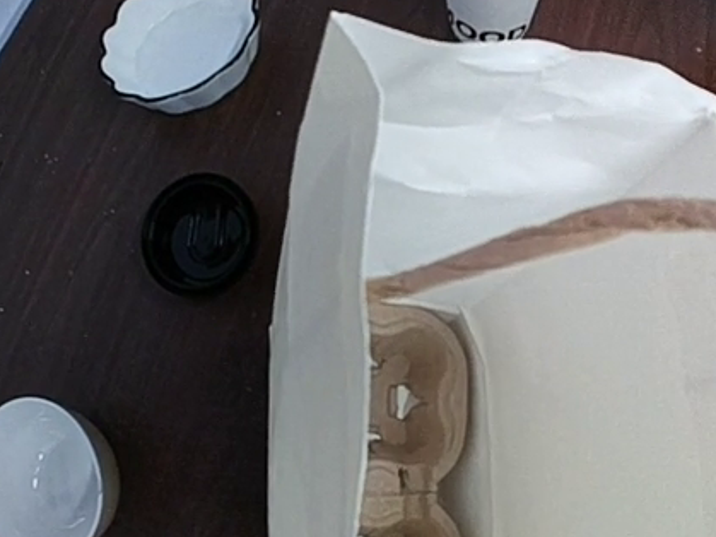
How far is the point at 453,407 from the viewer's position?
293mm

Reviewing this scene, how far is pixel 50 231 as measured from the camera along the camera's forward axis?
0.437 m

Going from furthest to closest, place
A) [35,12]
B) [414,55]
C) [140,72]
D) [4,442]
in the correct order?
[35,12]
[140,72]
[4,442]
[414,55]

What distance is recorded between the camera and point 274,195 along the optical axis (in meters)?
0.418

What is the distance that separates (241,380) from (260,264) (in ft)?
0.273

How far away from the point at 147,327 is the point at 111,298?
0.134 ft

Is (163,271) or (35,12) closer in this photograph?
(163,271)

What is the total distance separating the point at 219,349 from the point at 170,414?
60mm

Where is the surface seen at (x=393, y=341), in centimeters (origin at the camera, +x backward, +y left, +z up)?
(-31.0, -2.0, -3.9)

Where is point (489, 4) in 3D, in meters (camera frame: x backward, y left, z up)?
(-0.362, -0.091, 0.181)

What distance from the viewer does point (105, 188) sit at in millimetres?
440

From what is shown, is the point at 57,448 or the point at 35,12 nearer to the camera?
the point at 57,448

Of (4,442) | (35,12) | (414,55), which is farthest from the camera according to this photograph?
(35,12)

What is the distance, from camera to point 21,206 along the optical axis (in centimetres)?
44.9

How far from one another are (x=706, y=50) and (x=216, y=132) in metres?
0.418

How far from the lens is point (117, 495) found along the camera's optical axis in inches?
13.52

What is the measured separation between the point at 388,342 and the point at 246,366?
0.407 feet

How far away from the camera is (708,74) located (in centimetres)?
40.2

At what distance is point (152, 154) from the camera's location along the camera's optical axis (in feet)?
1.447

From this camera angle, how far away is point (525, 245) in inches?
9.22

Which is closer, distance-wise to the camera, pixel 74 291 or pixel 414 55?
pixel 414 55

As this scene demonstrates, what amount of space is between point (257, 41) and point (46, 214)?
22.9 cm

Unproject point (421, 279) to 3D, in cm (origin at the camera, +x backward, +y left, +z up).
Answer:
(-27.3, -3.0, -0.5)
